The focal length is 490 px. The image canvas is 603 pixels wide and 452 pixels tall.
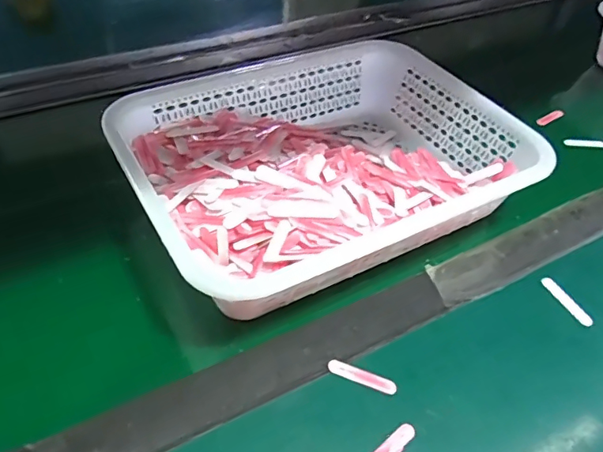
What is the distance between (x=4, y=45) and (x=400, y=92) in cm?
84.3

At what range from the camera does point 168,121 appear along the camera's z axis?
1.614 feet

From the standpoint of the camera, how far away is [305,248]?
389 millimetres

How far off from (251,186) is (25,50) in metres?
0.86

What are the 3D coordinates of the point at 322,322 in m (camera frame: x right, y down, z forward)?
(0.016, 0.076, 0.395)

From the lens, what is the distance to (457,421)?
354 mm

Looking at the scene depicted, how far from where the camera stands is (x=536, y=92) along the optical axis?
1.57 m

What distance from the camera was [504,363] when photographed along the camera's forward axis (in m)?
0.39

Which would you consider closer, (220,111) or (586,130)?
(220,111)

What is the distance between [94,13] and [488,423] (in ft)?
3.46

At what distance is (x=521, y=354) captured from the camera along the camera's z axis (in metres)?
0.40

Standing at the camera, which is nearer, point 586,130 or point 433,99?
point 433,99

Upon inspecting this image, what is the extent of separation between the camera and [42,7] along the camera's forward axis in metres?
0.99

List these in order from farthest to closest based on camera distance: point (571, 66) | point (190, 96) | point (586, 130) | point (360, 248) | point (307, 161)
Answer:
point (571, 66), point (586, 130), point (190, 96), point (307, 161), point (360, 248)

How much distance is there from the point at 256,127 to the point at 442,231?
0.683 ft

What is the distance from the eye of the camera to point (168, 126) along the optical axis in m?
0.49

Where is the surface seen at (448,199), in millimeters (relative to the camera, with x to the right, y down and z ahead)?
(143, -26, 486)

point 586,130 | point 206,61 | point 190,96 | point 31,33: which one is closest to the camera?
point 190,96

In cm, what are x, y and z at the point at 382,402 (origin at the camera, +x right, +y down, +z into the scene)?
(5.8, 12.7, 35.7)

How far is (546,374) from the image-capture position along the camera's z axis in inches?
15.45

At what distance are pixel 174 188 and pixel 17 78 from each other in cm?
37.3

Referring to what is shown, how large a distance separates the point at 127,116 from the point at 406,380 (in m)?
0.34

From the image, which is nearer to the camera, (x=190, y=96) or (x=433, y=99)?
(x=190, y=96)
